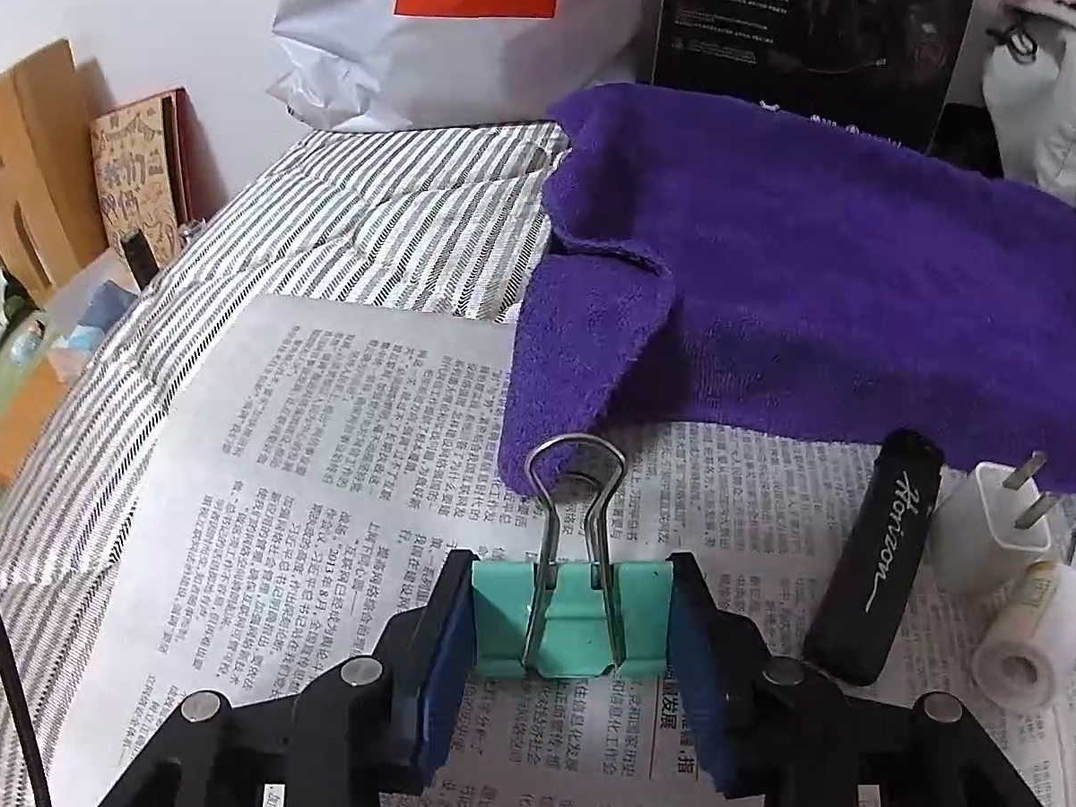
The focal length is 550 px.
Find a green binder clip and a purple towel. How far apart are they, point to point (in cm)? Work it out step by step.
Green binder clip: at (557, 620), depth ≈ 10.5 cm
Purple towel: at (741, 264), depth ≈ 20.6 cm
Gap in the image plane ≈ 12.5 cm
Depth gap = 20.6 - 10.5 = 10.1 cm
Straight-line distance = √(gap in the image plane² + depth gap²) = √(12.5² + 10.1²) = 16.1 cm
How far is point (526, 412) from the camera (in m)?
0.130
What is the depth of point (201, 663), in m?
0.102
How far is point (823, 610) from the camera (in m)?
0.118
